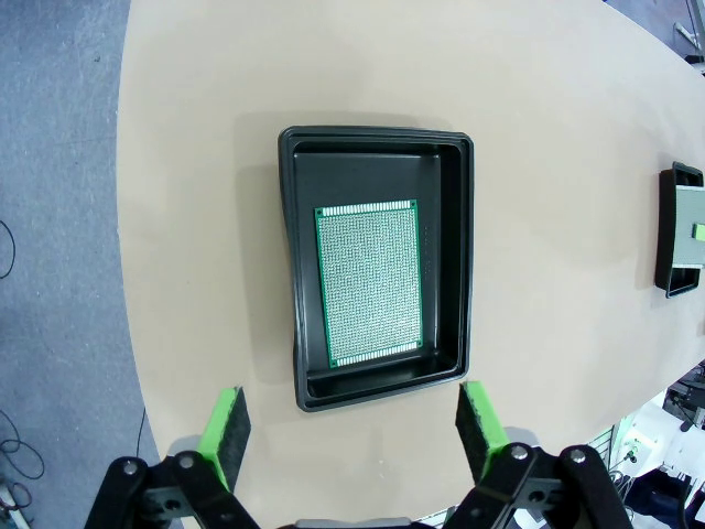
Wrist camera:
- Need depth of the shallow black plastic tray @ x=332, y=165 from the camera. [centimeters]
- Roughly 27.0 centimeters from the viewpoint.
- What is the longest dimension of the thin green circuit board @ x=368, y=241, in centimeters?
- around 11.9 centimeters
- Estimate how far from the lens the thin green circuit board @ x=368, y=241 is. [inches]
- Roughly 11.3 inches.
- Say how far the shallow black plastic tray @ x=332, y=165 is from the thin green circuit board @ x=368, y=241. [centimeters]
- It's about 6.1 centimeters.
